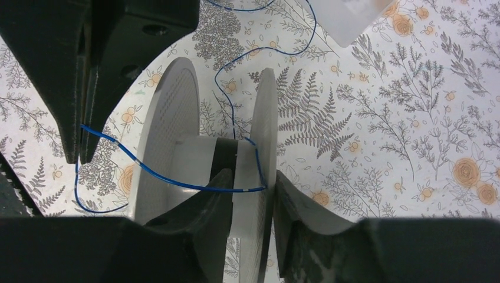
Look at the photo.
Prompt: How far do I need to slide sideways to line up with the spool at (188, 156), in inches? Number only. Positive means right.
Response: -1.8

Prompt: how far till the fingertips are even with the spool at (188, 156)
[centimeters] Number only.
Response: 3.0

